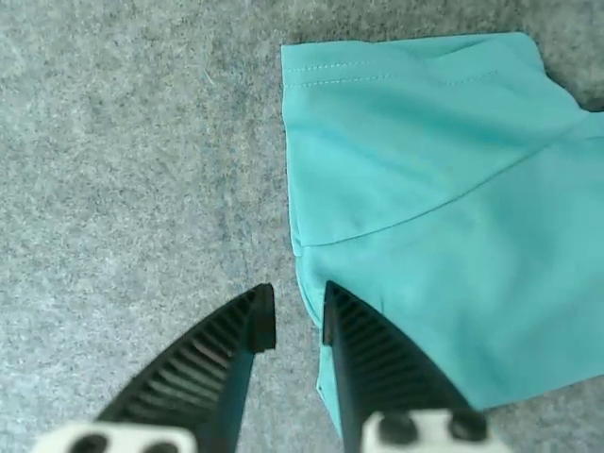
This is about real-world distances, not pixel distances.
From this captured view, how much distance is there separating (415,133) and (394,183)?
0.083 ft

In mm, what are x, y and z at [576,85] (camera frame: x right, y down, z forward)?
(130, -67, 201)

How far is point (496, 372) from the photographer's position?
0.23 meters

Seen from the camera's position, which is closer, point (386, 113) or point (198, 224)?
point (386, 113)

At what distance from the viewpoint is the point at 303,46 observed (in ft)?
0.65

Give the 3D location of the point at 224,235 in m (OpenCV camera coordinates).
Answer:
(-0.041, 0.004, 0.228)

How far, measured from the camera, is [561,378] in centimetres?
23.6

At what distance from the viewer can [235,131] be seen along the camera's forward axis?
211 mm

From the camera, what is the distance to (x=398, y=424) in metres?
0.07

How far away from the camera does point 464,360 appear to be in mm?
232

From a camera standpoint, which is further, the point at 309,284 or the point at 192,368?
the point at 309,284

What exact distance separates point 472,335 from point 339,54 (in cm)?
16.0

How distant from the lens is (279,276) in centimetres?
23.4

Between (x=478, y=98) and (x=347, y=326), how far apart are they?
5.58 inches

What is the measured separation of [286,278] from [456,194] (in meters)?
0.10

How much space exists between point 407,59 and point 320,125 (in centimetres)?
5.0

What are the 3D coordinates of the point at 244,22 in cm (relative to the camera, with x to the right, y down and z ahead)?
(-2.6, -9.5, 19.7)

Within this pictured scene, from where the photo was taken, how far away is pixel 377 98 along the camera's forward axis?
19.9 centimetres

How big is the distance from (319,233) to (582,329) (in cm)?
15.3

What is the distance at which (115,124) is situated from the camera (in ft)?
0.69

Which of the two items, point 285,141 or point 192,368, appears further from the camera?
point 285,141
